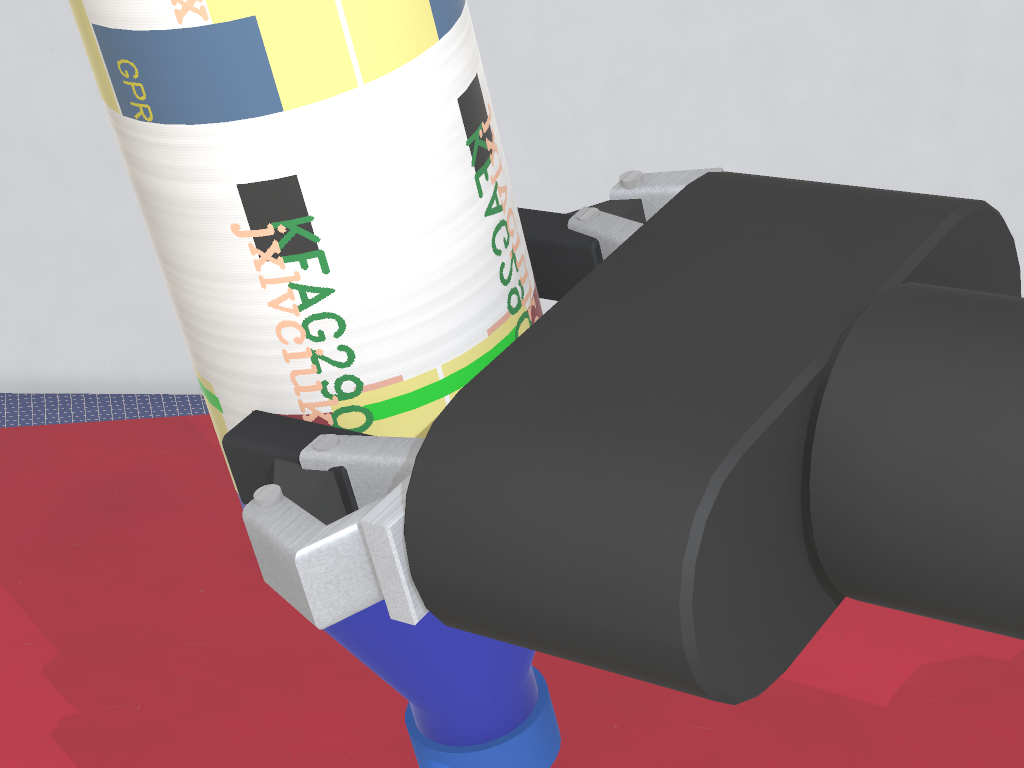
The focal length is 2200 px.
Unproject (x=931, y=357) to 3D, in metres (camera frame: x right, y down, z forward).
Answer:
(0.060, -0.004, 0.317)

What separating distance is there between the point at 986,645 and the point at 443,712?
1.163 feet

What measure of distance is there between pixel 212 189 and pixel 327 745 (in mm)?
347

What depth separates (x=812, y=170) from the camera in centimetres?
321.4

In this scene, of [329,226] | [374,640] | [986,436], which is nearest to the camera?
[986,436]

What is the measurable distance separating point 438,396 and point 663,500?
0.08 metres

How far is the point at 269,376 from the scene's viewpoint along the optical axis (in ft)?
1.23

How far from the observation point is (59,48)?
3.17m

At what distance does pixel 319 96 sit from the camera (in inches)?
13.68

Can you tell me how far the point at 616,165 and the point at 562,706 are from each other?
2.56 metres

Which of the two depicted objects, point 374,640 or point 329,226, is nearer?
point 329,226

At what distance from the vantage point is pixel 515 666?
0.43 m

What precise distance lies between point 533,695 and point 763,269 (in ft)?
0.41

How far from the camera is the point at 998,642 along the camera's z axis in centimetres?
74.5

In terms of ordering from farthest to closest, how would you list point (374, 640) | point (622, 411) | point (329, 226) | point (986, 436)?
point (374, 640), point (329, 226), point (622, 411), point (986, 436)

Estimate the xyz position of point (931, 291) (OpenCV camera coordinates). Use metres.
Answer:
(0.063, -0.014, 0.332)

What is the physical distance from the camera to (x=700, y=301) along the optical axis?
0.35 m

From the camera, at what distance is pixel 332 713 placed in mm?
694

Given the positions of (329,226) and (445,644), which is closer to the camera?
(329,226)

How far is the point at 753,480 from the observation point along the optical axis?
317 millimetres

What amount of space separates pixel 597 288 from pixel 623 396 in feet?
0.12

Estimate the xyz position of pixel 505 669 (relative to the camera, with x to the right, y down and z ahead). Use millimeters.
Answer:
(-1, 55, 426)

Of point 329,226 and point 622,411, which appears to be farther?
point 329,226
